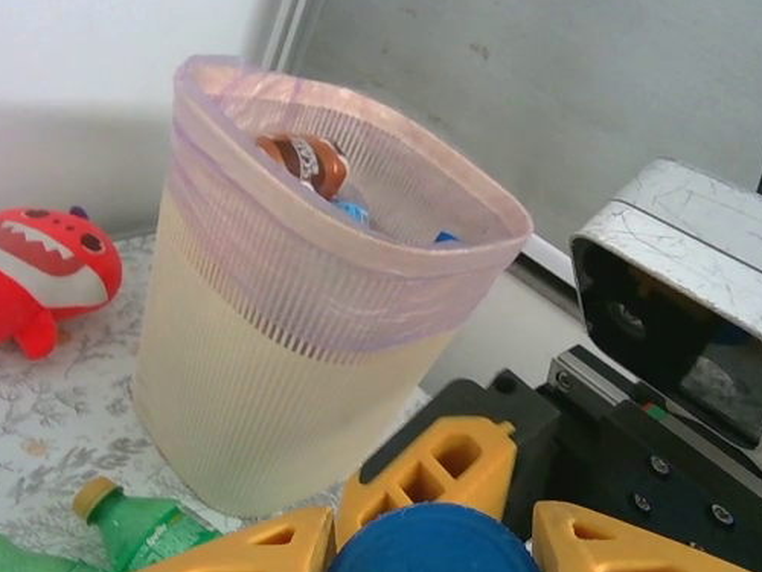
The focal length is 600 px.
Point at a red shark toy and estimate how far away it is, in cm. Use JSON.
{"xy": [40, 267], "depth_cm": 51.9}
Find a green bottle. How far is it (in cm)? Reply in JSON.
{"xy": [145, 530], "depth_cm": 40.3}
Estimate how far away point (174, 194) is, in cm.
41.7
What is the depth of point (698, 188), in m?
0.103
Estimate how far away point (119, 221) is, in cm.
78.7
